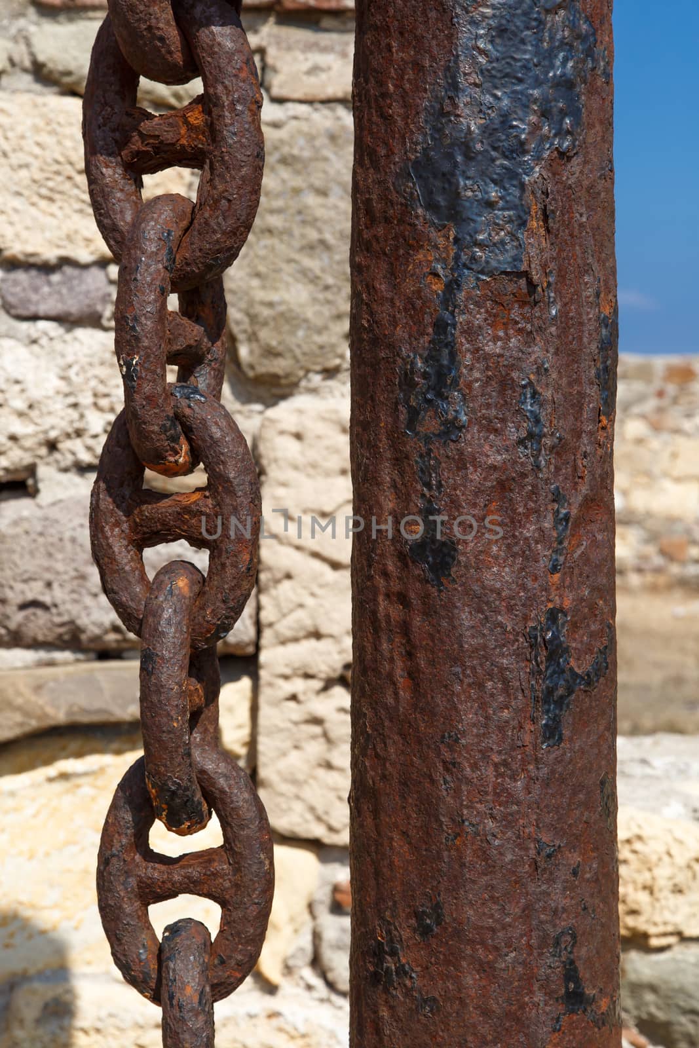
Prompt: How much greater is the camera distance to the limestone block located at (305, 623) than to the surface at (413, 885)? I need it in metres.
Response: 0.75 meters.

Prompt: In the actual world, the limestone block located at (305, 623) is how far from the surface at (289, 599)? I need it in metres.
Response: 0.03 meters.

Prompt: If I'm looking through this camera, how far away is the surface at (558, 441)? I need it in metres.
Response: 0.81 meters.

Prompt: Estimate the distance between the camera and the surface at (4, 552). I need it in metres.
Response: 1.57 meters.

